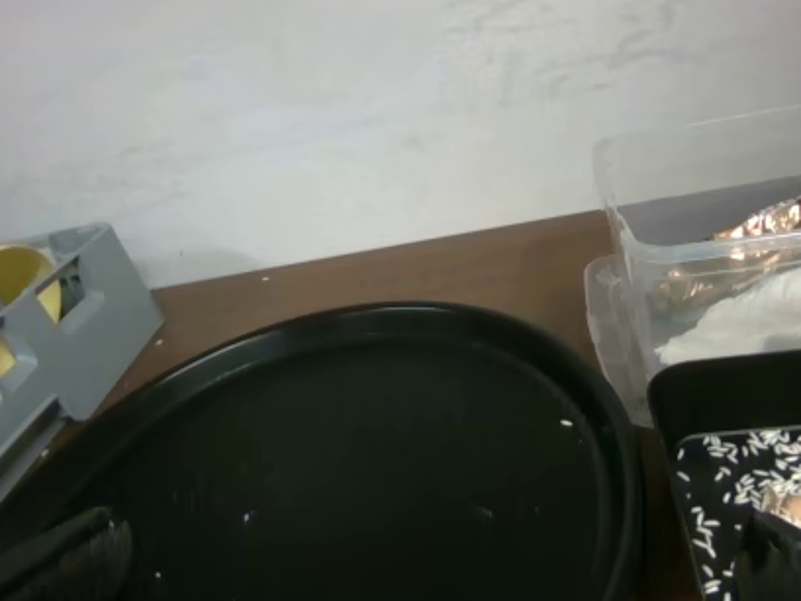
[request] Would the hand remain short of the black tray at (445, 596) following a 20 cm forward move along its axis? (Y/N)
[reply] N
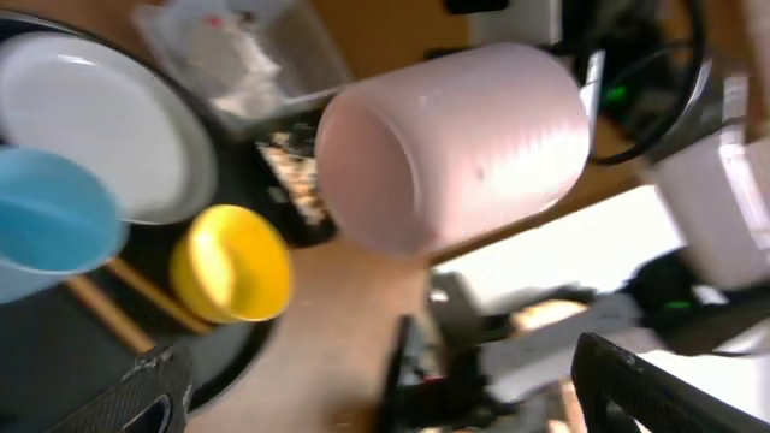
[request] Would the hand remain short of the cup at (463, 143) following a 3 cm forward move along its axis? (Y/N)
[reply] Y
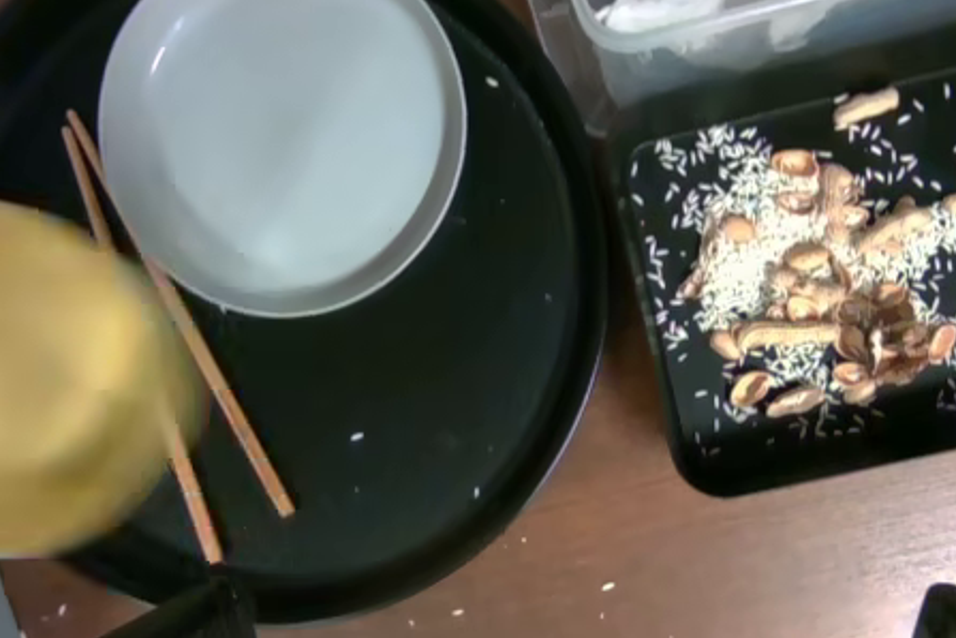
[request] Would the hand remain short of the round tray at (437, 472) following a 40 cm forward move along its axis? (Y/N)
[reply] N
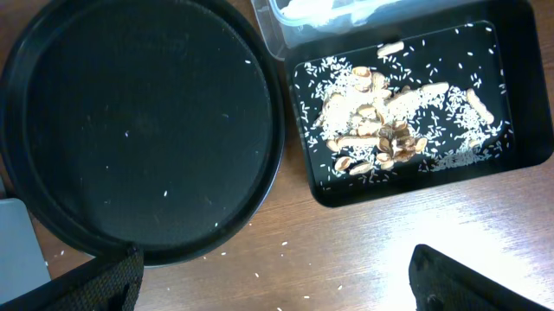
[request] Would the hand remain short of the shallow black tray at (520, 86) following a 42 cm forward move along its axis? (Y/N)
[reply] N
